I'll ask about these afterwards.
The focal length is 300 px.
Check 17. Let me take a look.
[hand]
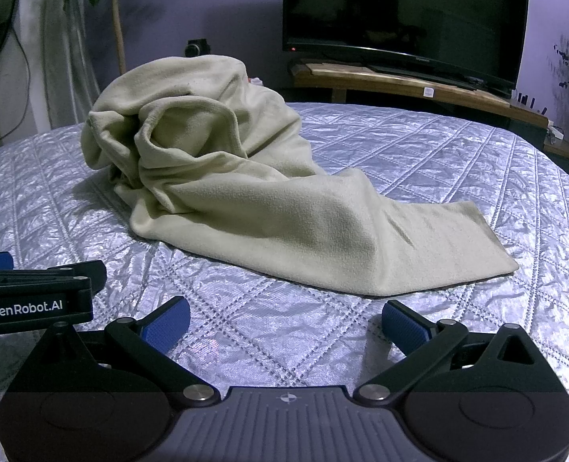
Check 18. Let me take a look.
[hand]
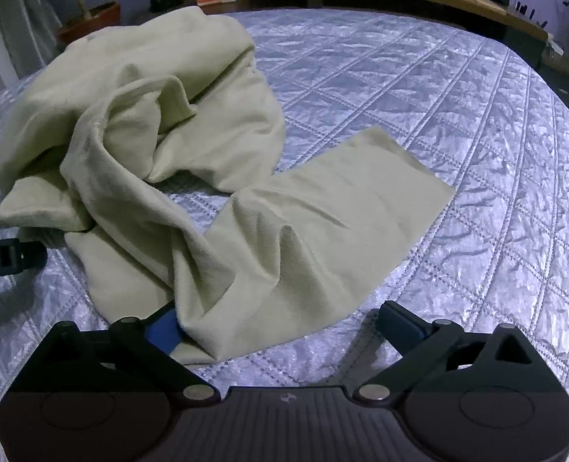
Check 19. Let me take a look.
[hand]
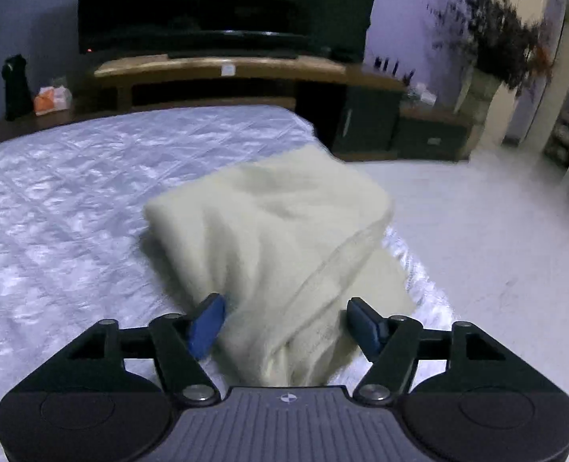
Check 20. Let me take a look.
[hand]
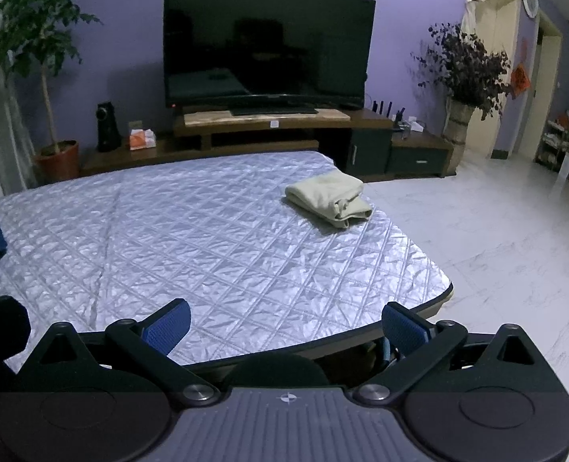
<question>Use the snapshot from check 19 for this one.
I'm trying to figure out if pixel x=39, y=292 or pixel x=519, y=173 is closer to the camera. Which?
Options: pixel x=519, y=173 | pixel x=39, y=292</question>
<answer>pixel x=39, y=292</answer>
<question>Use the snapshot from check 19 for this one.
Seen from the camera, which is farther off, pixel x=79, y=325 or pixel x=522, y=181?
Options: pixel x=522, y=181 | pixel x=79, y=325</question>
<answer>pixel x=522, y=181</answer>
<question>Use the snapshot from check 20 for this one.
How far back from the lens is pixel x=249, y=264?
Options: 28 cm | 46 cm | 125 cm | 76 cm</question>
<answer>46 cm</answer>
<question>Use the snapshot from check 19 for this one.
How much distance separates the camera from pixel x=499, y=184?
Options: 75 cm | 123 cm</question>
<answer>123 cm</answer>
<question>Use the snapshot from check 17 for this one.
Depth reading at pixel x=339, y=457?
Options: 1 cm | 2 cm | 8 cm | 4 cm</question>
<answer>4 cm</answer>
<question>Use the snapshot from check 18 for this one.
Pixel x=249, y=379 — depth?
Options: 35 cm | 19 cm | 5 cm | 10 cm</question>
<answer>10 cm</answer>
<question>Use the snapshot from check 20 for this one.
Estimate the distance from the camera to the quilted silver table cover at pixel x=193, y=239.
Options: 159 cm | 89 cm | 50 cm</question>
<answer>50 cm</answer>
